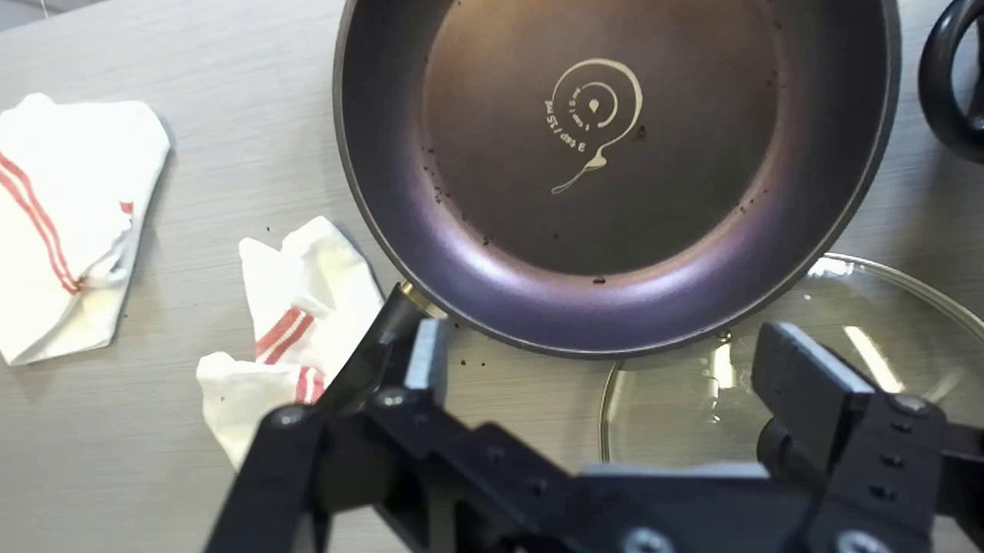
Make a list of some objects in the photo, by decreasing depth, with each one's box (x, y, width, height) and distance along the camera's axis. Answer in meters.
white cloth with red stripes: [0, 94, 171, 272]; 0.483 m
white cloth with red stripes: [197, 217, 186, 252]; 0.425 m
glass lid: [600, 253, 384, 214]; 0.400 m
black frying pan: [334, 0, 565, 357]; 0.385 m
black pot handle: [317, 283, 113, 133]; 0.384 m
black pot handle: [919, 0, 65, 164]; 0.243 m

